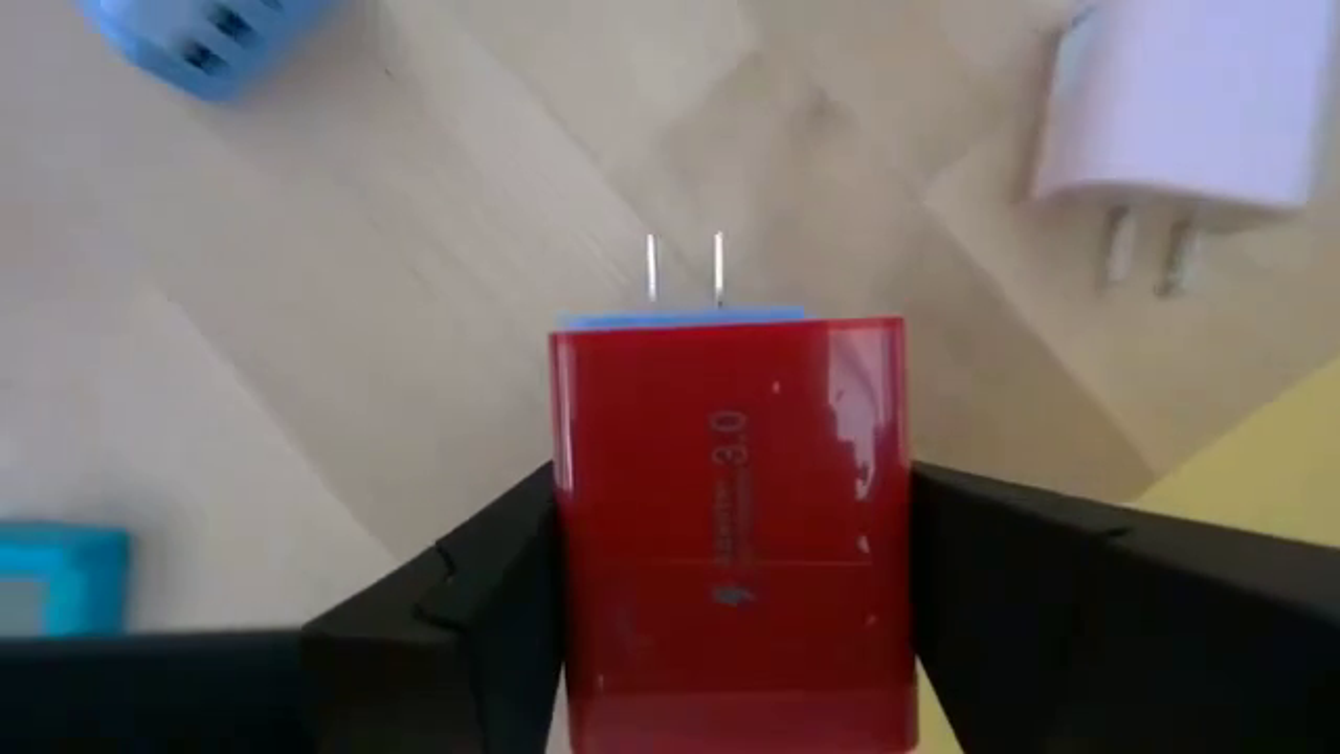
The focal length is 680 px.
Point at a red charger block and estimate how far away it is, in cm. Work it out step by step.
Pixel: (729, 522)
Edges: (563, 540), (906, 530)
Apparent size = √((906 - 563)² + (540 - 530)²) = 343 px
Physical size ≈ 4.3 cm
Distance = focal length × physical size / apparent size = 680 × 4.3 / 343 = 8.5 cm
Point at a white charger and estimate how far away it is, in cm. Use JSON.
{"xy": [1213, 105], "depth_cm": 11.9}
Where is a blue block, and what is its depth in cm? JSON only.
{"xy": [210, 42], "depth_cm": 13.1}
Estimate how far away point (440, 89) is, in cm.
15.2
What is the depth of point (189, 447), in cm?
15.5
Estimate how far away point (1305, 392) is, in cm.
14.4
